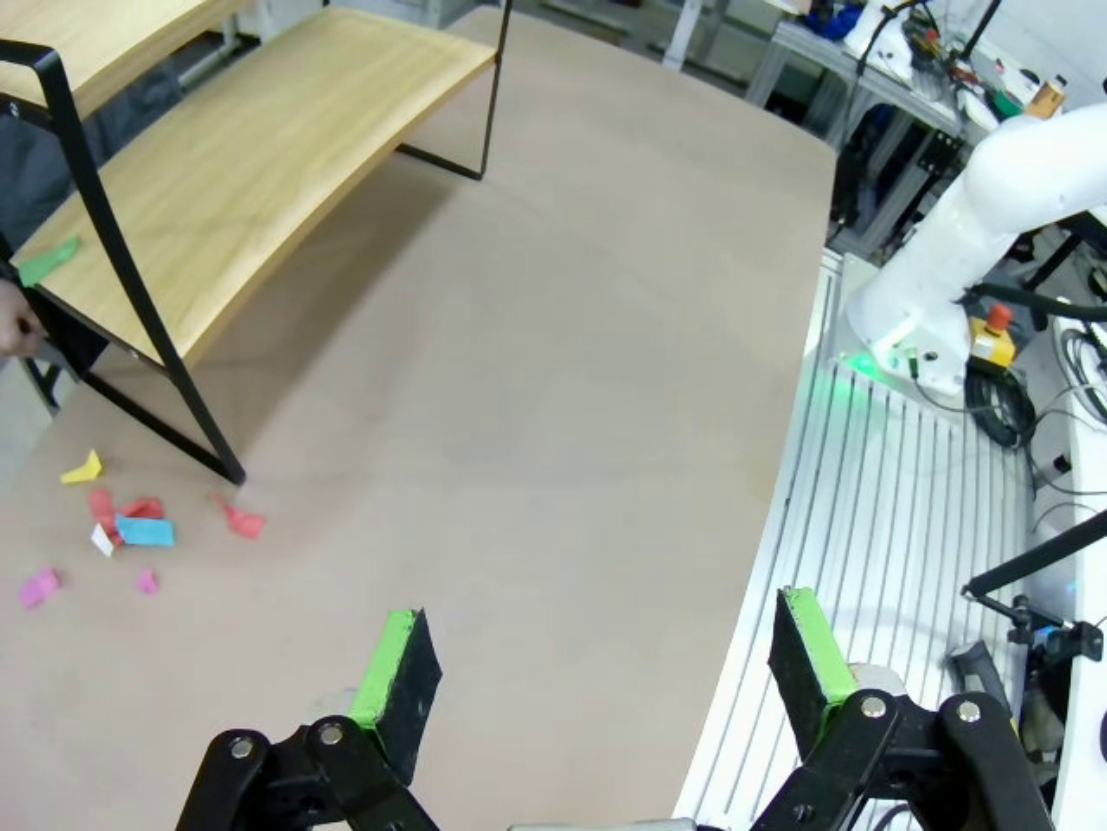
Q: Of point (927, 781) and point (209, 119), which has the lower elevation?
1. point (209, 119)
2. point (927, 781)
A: 1.
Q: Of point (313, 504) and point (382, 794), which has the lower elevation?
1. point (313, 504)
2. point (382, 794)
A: 1.
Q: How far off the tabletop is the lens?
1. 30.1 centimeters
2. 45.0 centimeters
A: 2.
